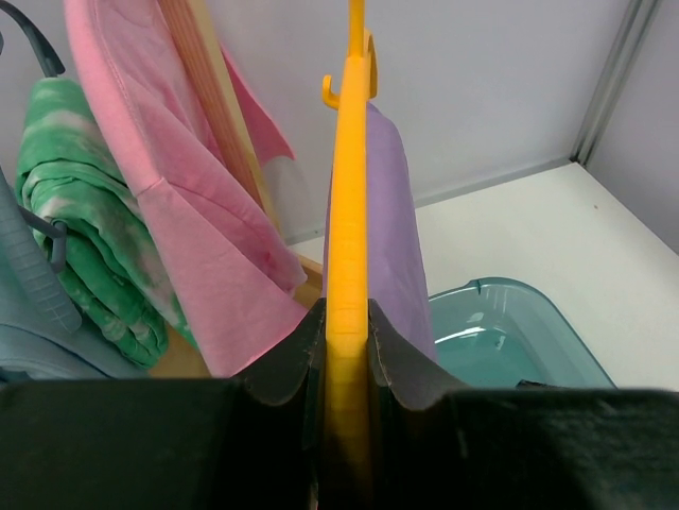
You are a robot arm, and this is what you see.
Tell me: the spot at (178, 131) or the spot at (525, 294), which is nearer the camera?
the spot at (178, 131)

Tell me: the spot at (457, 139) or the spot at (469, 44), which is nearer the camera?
the spot at (469, 44)

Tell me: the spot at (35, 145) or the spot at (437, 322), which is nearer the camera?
the spot at (35, 145)

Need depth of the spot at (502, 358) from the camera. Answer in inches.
23.2 inches

